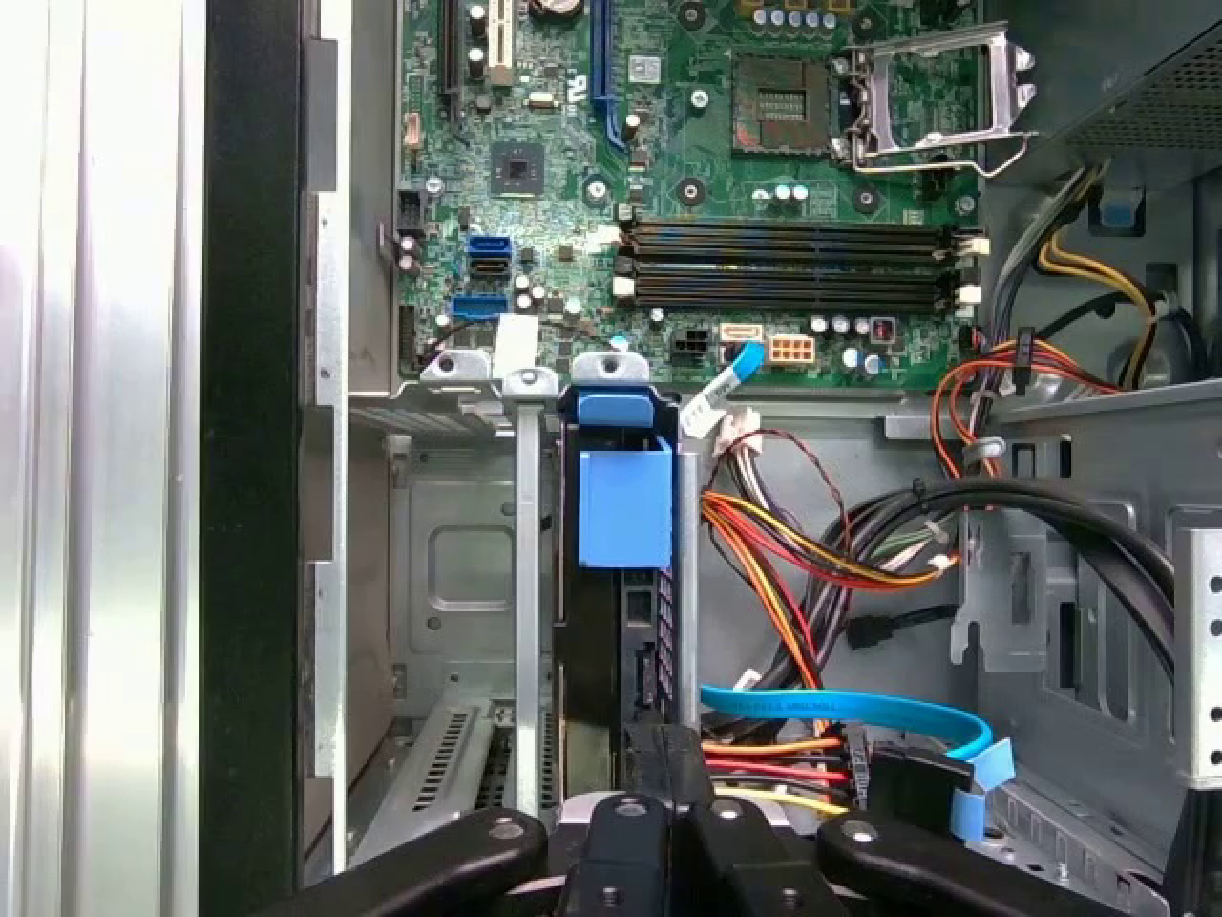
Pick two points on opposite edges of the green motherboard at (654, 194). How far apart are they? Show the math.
Actual size ≈ 24.3 cm
Opposite edges: (400, 194), (974, 194)
Apparent size = 974 - 400 = 574 px
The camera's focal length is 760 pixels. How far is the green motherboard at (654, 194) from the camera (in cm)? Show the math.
Distance = focal length · actual size / apparent size = 760 · 24.3 / 574 = 32.2 cm
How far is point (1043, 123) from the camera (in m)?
0.29
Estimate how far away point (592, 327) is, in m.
0.31
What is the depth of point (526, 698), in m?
0.17
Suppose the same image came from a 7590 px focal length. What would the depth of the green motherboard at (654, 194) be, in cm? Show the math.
Distance = focal length · actual size / apparent size = 7590 · 24.3 / 574 = 321.3 cm
